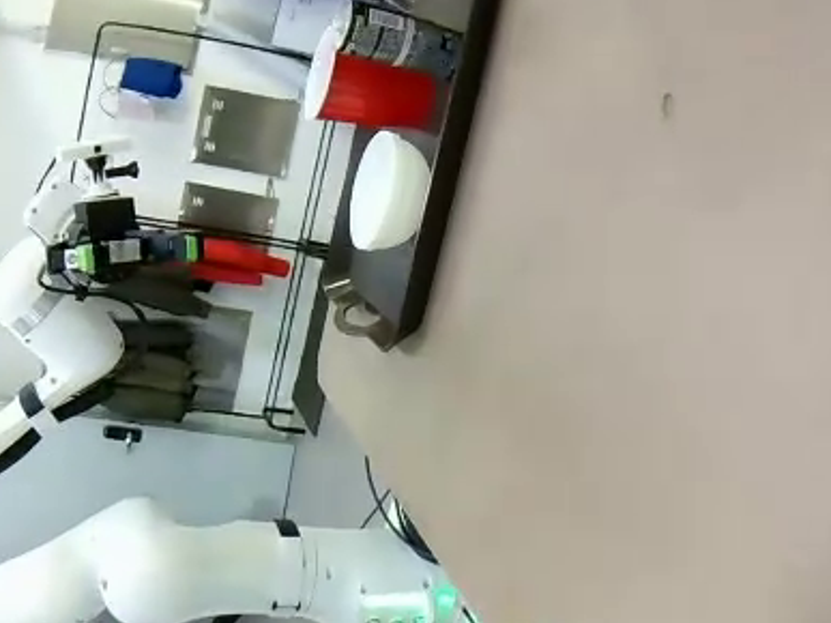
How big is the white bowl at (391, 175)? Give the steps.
Physical size ≈ 10.4 cm
Edges: (376, 250), (401, 137)
Size in the image = sqrt((401 - 376)^2 + (250 - 137)^2) = 116 px
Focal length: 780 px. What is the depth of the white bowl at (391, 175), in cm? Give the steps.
Distance from the camera = focal length * physical size / size in the image = 780 * 10.4 / 116 = 69.9 cm
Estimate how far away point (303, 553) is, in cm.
90.2
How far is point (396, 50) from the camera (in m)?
0.627
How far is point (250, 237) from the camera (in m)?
3.903
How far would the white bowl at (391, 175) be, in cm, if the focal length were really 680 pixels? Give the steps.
Distance from the camera = focal length * physical size / size in the image = 680 * 10.4 / 116 = 61.0 cm
